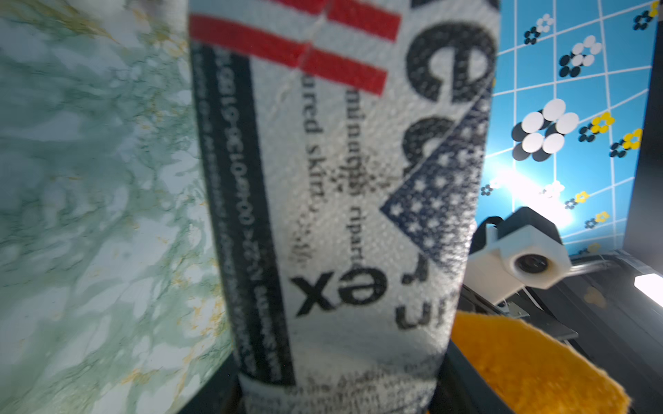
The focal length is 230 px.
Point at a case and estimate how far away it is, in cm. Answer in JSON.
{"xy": [340, 197], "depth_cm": 5.0}
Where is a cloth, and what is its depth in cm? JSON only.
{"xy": [530, 366], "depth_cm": 10.3}
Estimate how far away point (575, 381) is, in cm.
9.9
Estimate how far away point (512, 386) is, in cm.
9.8
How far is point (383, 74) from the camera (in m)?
0.047
